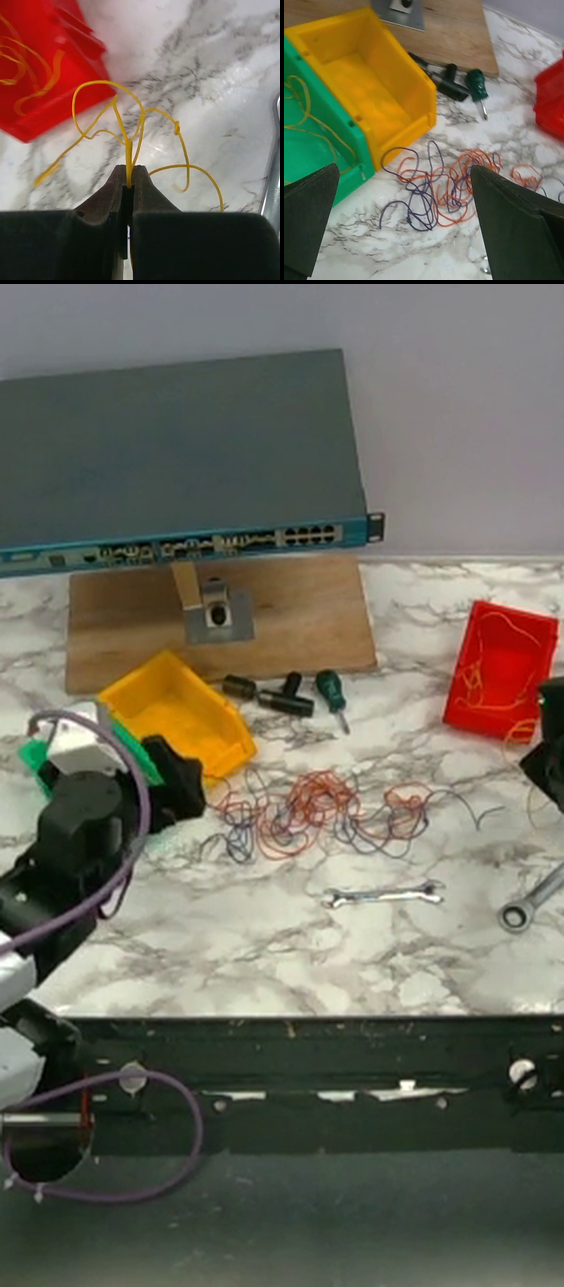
Query: Quick one: depth of the spot at pixel (478, 188)? Use a full sentence.
Result: The spot at pixel (478, 188) appears at a camera distance of 136 mm.
Query: Pick the nearer of the spot at pixel (303, 27) and the spot at pixel (545, 47). Use a full sentence.
Result: In the depth comparison of the spot at pixel (303, 27) and the spot at pixel (545, 47), the closer one is the spot at pixel (303, 27).
Query: Say the depth of the spot at pixel (556, 58). Use a full sentence.
Result: The z-distance from the camera to the spot at pixel (556, 58) is 644 mm.
Query: how much further is the spot at pixel (516, 121) than the spot at pixel (392, 189) from the cam
Use a full sentence.
Result: Taking the spot at pixel (392, 189) as the reference, the spot at pixel (516, 121) is farther away by 164 mm.
Query: Range to the spot at pixel (474, 241)? Use a full sentence.
Result: Seen from the camera, the spot at pixel (474, 241) lies at a depth of 337 mm.
